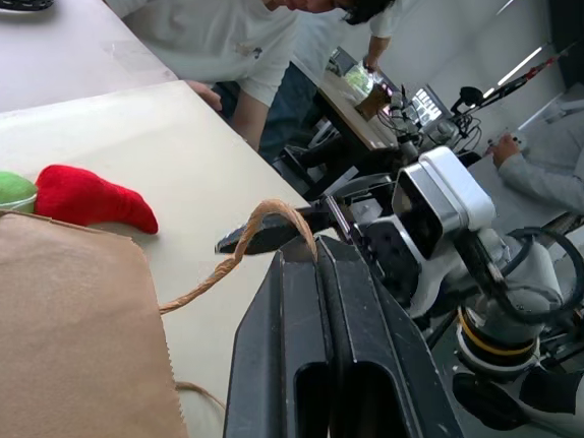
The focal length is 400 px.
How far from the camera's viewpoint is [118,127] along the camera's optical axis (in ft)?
1.346

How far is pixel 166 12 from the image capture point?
2.443ft

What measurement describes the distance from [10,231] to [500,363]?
36.1 centimetres

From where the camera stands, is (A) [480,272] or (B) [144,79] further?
(B) [144,79]

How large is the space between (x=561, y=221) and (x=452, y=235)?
1147 mm

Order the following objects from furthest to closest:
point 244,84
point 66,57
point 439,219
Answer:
point 244,84 > point 66,57 > point 439,219

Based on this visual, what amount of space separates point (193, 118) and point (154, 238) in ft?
0.878

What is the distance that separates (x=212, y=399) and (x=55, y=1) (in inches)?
19.59

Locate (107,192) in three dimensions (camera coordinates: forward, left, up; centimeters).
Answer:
(28.1, 13.0, 1.9)

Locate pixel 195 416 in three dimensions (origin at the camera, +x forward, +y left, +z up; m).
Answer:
(0.249, 0.061, -0.126)

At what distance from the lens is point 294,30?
2.916 ft

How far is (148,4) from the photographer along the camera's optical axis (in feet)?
2.352

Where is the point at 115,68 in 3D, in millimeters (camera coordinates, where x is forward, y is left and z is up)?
(488, 215, 184)

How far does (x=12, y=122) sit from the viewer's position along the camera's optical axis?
0.308 metres

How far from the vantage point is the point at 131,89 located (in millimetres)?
482

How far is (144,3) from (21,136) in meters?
0.502

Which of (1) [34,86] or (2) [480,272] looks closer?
(2) [480,272]

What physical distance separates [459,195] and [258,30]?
0.741 meters

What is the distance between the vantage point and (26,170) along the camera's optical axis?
290 millimetres

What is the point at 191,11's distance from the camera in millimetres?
760

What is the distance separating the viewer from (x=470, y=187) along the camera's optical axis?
0.711ft

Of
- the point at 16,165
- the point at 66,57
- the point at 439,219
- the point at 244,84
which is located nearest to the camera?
the point at 439,219

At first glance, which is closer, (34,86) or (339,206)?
(339,206)
